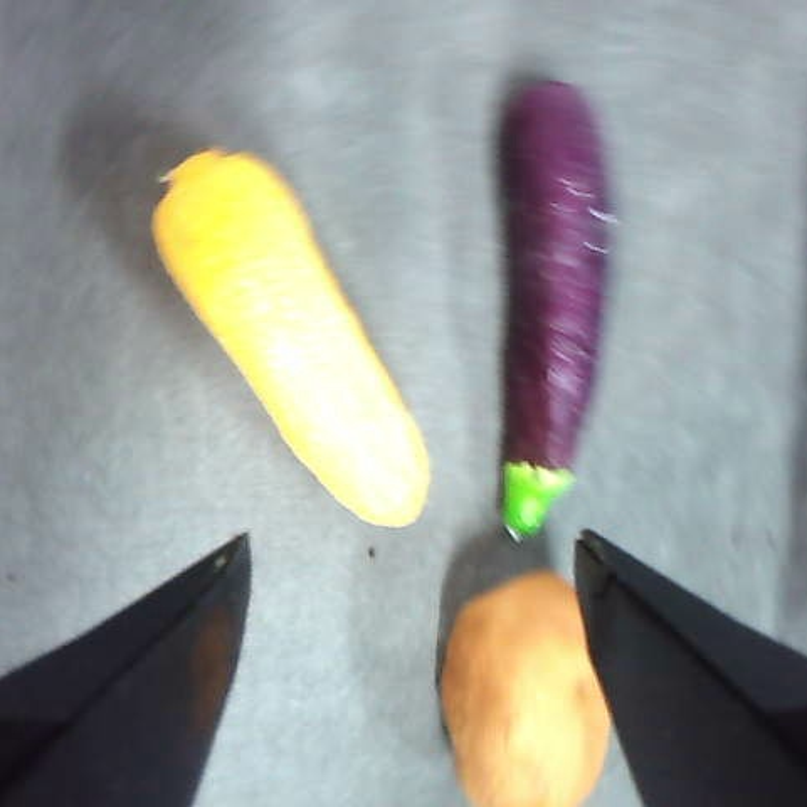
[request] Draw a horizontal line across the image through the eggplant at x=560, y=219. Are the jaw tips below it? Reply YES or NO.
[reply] YES
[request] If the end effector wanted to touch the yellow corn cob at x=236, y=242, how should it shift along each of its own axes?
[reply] 5.3 cm left, 3.7 cm up and 11.6 cm forward
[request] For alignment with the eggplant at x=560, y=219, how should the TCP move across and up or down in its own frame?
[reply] 5.4 cm right and 3.7 cm up
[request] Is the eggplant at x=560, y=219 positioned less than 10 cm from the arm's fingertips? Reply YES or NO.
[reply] NO
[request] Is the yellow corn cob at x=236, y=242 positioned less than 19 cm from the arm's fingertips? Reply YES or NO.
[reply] YES
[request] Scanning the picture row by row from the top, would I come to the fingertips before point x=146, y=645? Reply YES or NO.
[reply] YES
